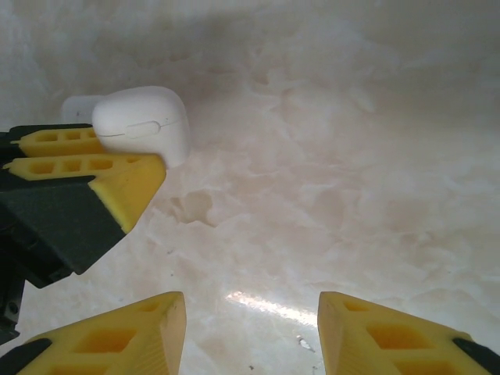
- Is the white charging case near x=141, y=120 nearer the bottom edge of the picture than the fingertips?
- no
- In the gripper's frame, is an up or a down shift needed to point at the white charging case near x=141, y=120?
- up
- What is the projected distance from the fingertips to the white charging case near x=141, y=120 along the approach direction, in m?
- approximately 0.078 m
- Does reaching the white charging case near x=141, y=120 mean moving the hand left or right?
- left
